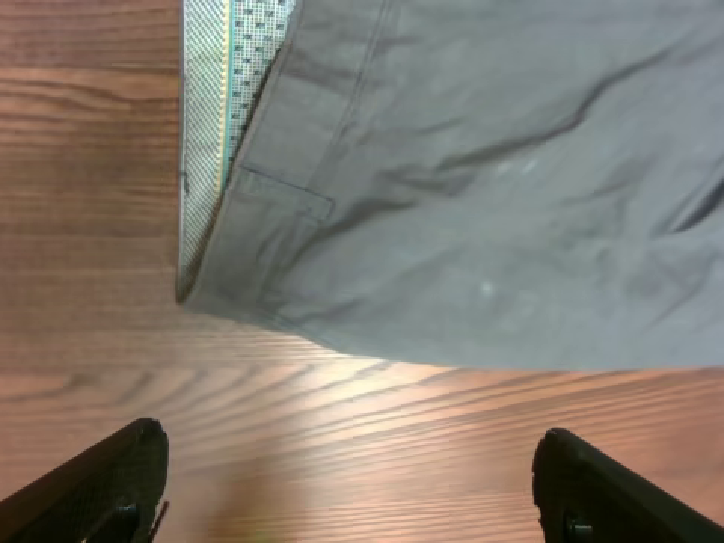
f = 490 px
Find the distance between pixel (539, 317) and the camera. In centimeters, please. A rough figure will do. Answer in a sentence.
In this image, the depth of pixel (539, 317) is roughly 30 cm.
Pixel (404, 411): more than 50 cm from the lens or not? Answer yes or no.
No
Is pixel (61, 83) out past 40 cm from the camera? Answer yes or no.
No
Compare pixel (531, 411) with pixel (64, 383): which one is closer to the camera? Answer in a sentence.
Looking at pixel (531, 411) and pixel (64, 383), the camera sits closer to pixel (64, 383).
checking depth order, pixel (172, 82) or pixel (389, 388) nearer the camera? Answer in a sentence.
Of pixel (389, 388) and pixel (172, 82), the one nearer the lens is pixel (172, 82).
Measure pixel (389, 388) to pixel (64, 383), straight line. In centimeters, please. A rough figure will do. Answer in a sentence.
Pixel (389, 388) and pixel (64, 383) are 19 cm apart.
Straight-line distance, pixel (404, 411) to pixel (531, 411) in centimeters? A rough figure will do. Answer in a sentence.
The Euclidean distance from pixel (404, 411) to pixel (531, 411) measures 9 cm.
